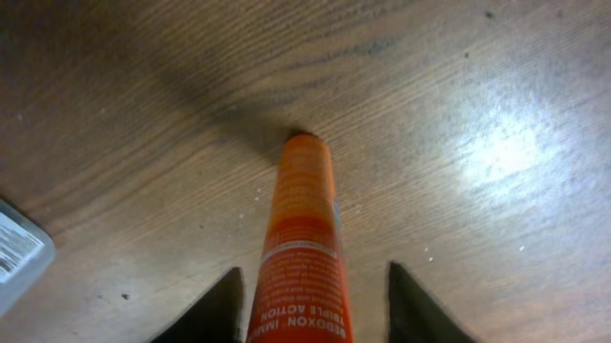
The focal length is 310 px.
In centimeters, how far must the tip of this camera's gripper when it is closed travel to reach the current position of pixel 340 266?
1.4

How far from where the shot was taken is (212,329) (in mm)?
65

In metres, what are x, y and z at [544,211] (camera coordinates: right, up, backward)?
(0.150, -0.026, -0.190)

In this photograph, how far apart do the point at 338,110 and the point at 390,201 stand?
0.067 metres

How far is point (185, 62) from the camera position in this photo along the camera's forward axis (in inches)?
5.96

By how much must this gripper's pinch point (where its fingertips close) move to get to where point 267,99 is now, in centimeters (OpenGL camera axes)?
(-1.8, 7.1, -6.5)

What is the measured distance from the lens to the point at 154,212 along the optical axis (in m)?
0.195

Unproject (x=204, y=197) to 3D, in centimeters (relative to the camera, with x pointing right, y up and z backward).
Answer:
(-6.0, -1.7, -18.9)

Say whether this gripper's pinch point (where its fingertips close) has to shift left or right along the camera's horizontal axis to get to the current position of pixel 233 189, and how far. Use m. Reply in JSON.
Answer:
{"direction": "left", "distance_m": 0.041}

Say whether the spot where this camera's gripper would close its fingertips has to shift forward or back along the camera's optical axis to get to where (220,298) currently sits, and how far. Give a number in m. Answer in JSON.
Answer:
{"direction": "back", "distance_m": 0.023}

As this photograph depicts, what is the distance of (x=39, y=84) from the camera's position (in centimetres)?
15.8

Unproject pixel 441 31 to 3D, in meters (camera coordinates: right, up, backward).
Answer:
(0.064, 0.065, -0.143)

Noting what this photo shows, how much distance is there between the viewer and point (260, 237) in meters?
0.203

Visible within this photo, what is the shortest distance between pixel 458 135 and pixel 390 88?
4.8cm

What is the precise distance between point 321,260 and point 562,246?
20.5 centimetres

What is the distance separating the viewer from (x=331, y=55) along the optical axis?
149 millimetres

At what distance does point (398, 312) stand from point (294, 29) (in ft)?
0.408

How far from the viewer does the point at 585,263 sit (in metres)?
0.209

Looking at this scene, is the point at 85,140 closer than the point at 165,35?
No

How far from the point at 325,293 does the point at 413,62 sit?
0.121 m

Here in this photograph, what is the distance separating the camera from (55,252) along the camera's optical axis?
0.689 ft

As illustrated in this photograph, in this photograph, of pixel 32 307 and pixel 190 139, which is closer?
pixel 190 139

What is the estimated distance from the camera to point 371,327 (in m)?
0.246

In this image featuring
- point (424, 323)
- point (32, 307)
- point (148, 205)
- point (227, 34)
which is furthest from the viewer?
point (32, 307)

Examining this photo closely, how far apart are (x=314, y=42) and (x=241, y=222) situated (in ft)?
0.381

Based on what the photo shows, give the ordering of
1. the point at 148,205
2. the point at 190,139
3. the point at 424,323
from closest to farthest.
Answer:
the point at 424,323 → the point at 190,139 → the point at 148,205

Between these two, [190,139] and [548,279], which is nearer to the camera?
[190,139]
